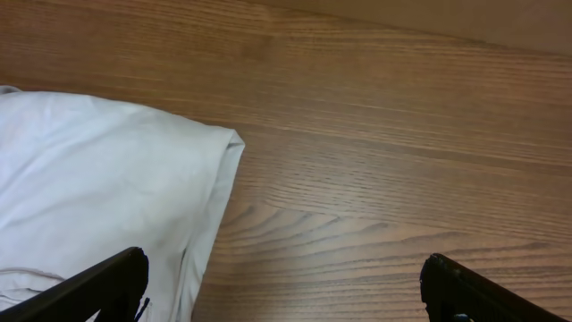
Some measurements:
From the hand's current position, the fabric @ (118, 170) is to the left.
Moving straight along its axis, the tool tip reaches the level of the fabric @ (118, 170) after 16 centimeters.
